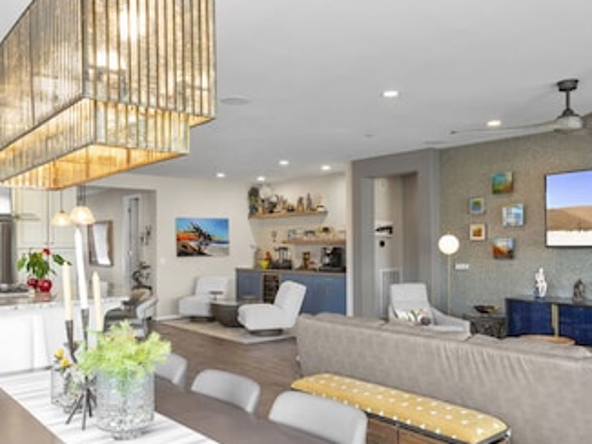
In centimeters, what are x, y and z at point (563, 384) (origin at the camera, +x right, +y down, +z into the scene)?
(132, 81, 269)

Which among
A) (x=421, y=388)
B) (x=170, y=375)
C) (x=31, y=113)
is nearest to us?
(x=31, y=113)

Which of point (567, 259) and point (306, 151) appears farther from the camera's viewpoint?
point (306, 151)

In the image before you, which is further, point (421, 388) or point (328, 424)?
point (421, 388)

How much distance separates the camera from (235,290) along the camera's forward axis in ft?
34.2

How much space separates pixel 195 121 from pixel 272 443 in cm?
124

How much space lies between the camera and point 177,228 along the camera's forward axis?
33.2 ft

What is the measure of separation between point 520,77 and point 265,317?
477cm

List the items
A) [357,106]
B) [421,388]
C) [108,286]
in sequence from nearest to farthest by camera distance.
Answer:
[421,388] → [357,106] → [108,286]

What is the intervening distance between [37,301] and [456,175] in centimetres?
540

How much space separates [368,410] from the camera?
3083 mm

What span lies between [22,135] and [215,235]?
858 cm

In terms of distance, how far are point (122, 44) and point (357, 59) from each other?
241cm

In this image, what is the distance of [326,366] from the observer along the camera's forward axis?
4034 millimetres

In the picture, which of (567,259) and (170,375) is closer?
(170,375)

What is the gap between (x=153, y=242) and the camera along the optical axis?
9871 mm

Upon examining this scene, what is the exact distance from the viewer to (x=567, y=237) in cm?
629

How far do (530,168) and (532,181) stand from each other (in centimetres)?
16

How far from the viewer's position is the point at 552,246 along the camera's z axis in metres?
6.43

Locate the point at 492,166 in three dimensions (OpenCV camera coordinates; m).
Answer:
(2.51, -0.70, 7.07)

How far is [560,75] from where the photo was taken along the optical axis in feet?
14.0

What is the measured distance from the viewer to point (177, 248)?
10.1m

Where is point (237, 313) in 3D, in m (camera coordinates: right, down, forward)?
(-0.94, 1.49, 8.59)
